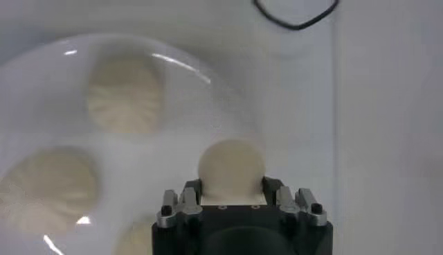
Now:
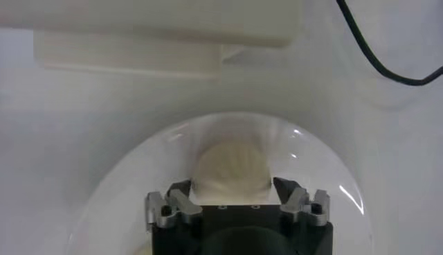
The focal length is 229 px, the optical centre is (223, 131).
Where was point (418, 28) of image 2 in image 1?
out of view
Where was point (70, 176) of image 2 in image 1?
out of view
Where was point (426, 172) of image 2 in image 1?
[313, 112]
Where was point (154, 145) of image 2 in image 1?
[42, 56]
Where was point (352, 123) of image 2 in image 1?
[248, 63]
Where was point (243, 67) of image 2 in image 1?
[143, 0]
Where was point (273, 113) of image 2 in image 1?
[173, 46]
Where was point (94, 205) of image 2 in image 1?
out of view
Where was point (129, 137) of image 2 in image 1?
[19, 51]
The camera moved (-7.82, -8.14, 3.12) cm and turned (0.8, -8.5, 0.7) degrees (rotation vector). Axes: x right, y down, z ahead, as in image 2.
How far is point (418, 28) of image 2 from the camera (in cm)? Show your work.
In image 1: out of view, so can't triangulate
Depth by eye ≈ 30.0 cm
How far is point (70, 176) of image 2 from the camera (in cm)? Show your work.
In image 1: out of view, so can't triangulate
Depth by eye ≈ 21.6 cm
